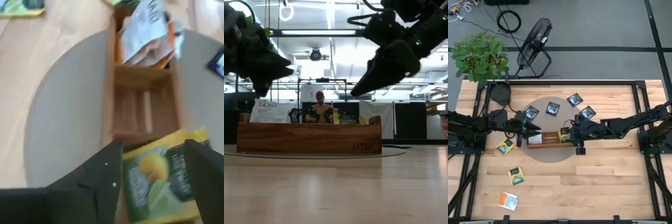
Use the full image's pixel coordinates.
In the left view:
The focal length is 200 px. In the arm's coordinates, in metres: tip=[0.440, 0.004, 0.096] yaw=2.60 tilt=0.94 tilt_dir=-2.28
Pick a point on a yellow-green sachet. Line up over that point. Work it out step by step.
Yellow-green sachet: pixel (157, 180)
Spot straight below the gripper: (128, 183)
Gap right in the picture ≈ 0.021 m
Gap up in the picture ≈ 0.000 m
Picture right, in the arm's axes = (cos(yaw), sin(yaw)) = (cos(2.60), sin(2.60)) = (-0.857, 0.516)
Picture up, in the arm's axes = (-sin(yaw), cos(yaw)) = (-0.516, -0.857)
Move = gap right × picture right + gap up × picture up = 0.021 × (-0.857, 0.516) + 0.000 × (-0.516, -0.857) = (-0.018, 0.011) m
Target = tip + move = (0.440, 0.004) + (-0.018, 0.011) = (0.422, 0.015) m
Distance to move = √((-0.018)² + 0.011²) = 0.021 m
Lined up already (within 0.02 m)? 0.021 ≥ 0.02, so no
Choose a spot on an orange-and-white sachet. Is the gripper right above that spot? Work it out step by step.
Orange-and-white sachet: pixel (145, 37)
Spot straight below the gripper: (128, 183)
Gap right in the picture ≈ 0.003 m
Gap up in the picture ≈ 0.129 m
Picture right, in the arm's axes = (cos(yaw), sin(yaw)) = (cos(2.60), sin(2.60)) = (-0.857, 0.516)
Picture up, in the arm's axes = (-sin(yaw), cos(yaw)) = (-0.516, -0.857)
Move = gap right × picture right + gap up × picture up = 0.003 × (-0.857, 0.516) + 0.129 × (-0.516, -0.857) = (-0.069, -0.109) m
Target = tip + move = (0.440, 0.004) + (-0.069, -0.109) = (0.371, -0.105) m
Distance to move = √((-0.069)² + (-0.109)²) = 0.129 m
Lined up (within 0.02 m)? 0.129 ≥ 0.02, so no
